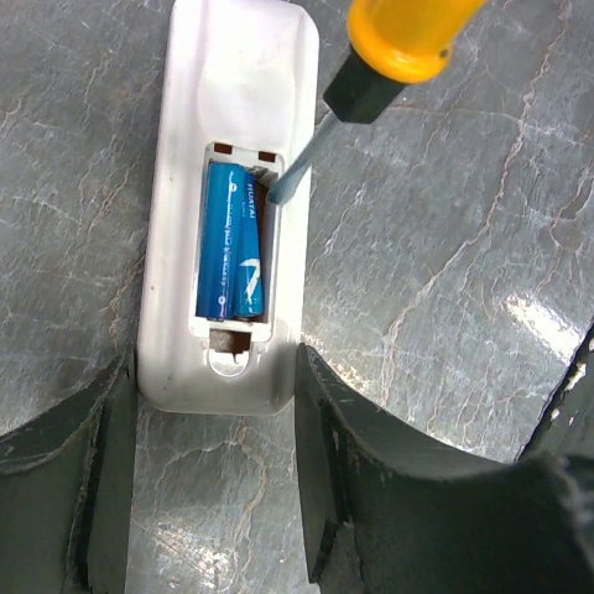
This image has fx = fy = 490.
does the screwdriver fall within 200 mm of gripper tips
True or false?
true

